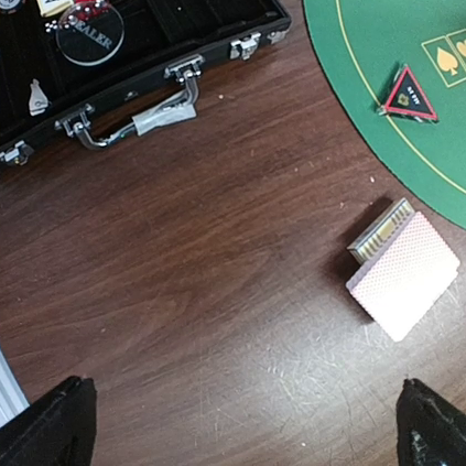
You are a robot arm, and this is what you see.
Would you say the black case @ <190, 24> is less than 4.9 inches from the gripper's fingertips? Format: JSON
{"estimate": false}
